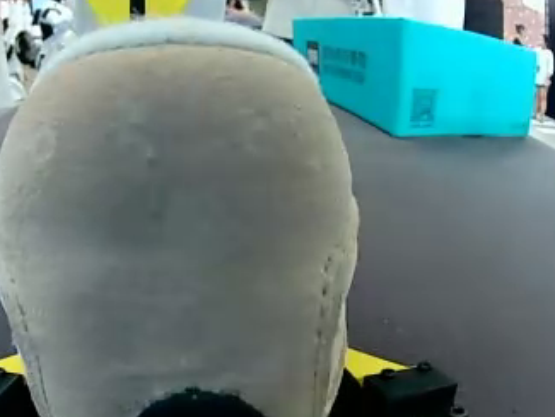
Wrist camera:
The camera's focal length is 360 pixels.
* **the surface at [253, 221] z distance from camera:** 55 millimetres
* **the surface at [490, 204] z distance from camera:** 270 millimetres
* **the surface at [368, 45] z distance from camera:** 425 millimetres
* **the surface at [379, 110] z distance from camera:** 431 millimetres
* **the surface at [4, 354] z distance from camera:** 117 millimetres
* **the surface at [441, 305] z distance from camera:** 168 millimetres
